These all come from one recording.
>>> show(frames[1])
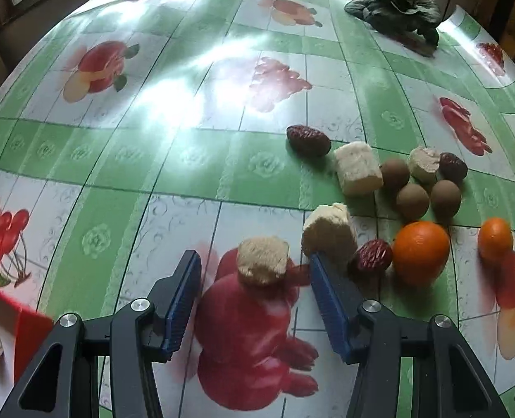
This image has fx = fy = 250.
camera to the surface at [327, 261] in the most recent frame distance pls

0.109 metres.

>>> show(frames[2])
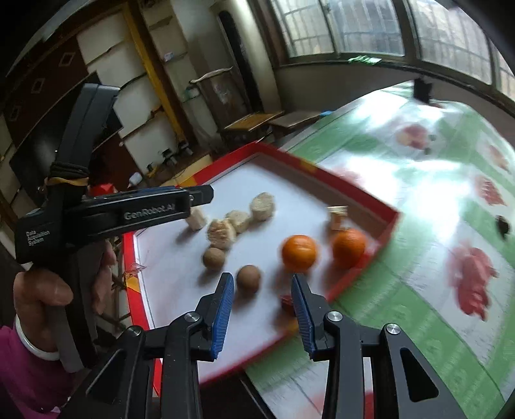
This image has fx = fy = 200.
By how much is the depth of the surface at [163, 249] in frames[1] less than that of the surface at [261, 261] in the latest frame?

0.051 metres.

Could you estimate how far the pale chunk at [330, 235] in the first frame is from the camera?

0.120 metres.

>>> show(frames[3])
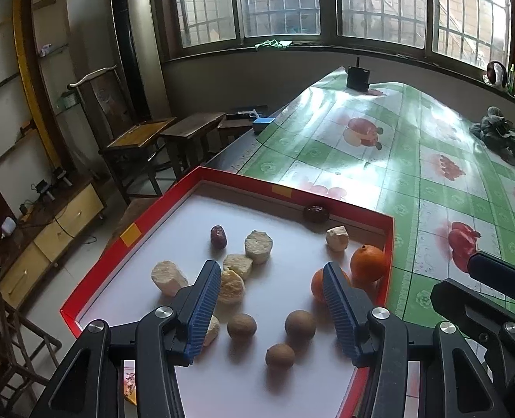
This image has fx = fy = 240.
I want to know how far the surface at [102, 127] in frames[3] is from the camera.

1.300 metres.

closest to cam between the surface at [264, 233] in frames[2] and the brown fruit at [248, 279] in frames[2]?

The brown fruit at [248, 279] in frames[2].

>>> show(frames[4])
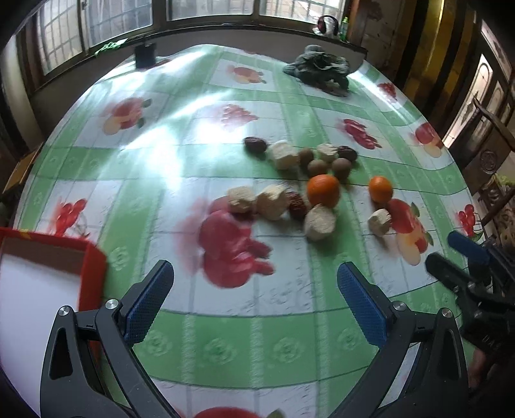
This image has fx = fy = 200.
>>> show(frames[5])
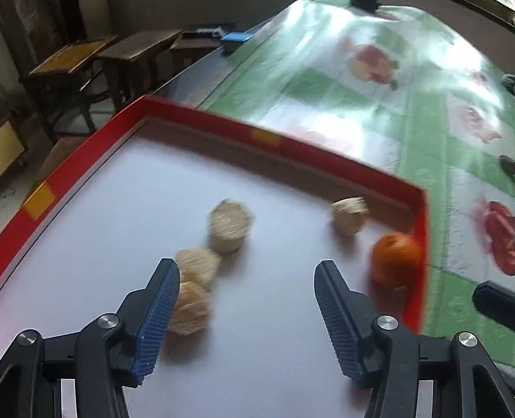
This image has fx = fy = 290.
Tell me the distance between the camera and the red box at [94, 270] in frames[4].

0.116 metres.

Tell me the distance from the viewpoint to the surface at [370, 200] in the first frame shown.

0.153 metres.

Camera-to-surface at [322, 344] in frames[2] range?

0.065 metres.

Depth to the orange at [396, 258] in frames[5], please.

0.156 metres.

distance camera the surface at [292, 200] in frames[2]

0.233 metres.

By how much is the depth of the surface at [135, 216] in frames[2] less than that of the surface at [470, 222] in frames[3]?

0.145 metres.

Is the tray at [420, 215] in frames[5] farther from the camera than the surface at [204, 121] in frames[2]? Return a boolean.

False

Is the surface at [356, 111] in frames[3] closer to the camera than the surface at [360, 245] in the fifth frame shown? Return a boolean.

False

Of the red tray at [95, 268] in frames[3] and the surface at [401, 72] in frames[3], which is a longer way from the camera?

The surface at [401, 72] in frames[3].

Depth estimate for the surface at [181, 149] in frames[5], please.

0.236 metres.

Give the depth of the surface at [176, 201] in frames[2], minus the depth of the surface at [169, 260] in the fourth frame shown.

-0.035 metres.

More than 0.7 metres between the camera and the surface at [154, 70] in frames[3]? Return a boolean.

True

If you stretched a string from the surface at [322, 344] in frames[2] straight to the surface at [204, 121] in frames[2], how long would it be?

2.013 metres.

